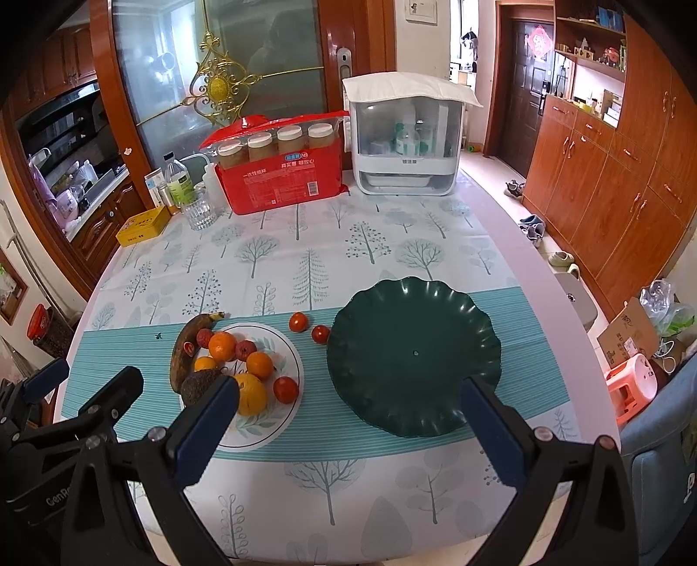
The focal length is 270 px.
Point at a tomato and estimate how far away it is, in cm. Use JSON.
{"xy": [286, 390], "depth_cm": 31.5}
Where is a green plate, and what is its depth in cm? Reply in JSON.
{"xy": [403, 345], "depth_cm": 36.2}
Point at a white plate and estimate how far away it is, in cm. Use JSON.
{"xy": [248, 433], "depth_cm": 30.1}
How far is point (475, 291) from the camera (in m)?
0.422
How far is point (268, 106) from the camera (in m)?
0.577
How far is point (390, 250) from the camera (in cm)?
49.3
